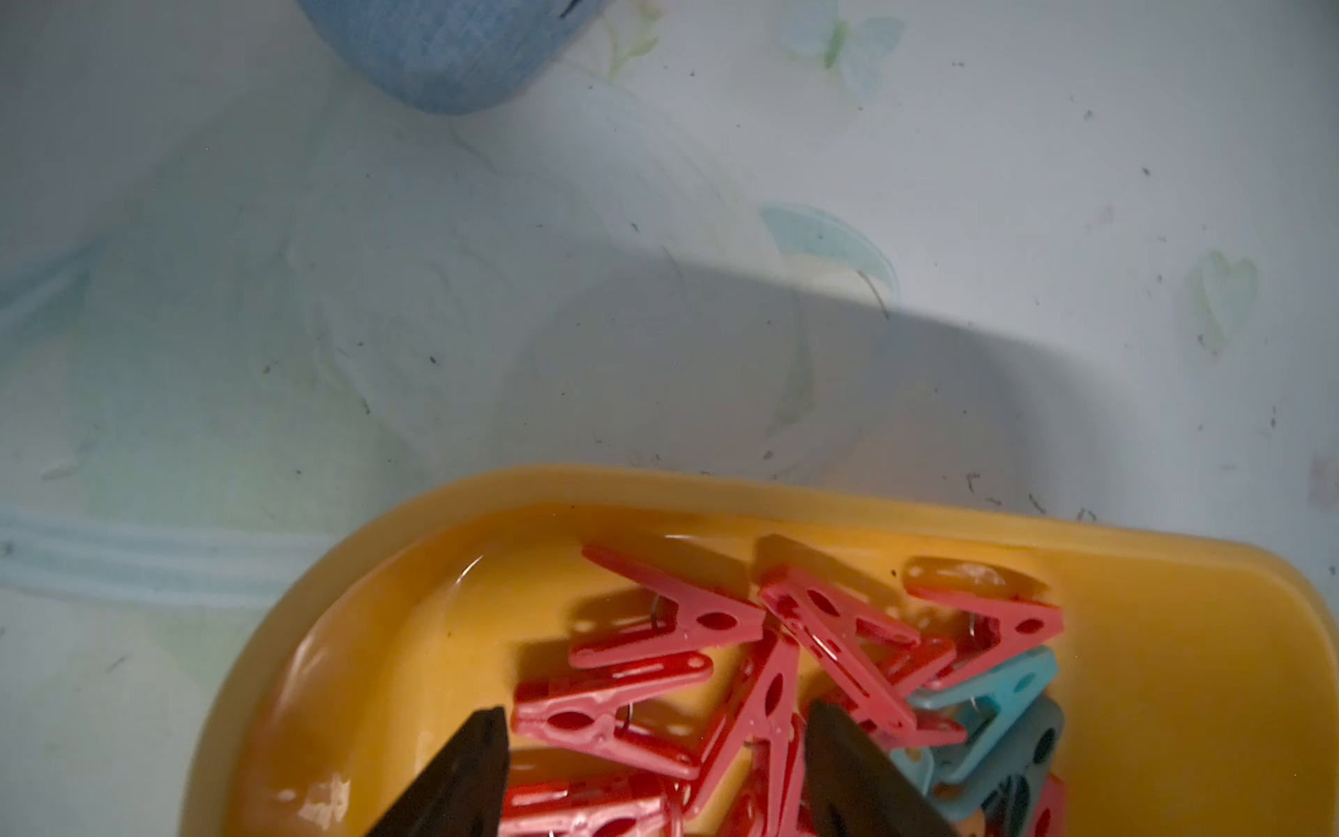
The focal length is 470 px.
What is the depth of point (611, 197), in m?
0.138
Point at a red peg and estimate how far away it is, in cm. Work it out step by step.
Pixel: (755, 713)
Endpoints: (713, 719), (789, 738)
Size in the image = √((789 − 713)² + (738 − 719)²) = 78 px
Real size ≈ 2.3 cm
Distance = focal length × real size ÷ size in the image = 470 × 2.3 ÷ 78 = 13.9 cm
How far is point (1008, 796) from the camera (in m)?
0.156
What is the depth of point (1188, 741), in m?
0.134
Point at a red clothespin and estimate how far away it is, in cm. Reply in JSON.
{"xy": [708, 620], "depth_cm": 13.6}
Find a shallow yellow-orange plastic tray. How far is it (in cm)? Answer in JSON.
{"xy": [443, 605], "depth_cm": 12.4}
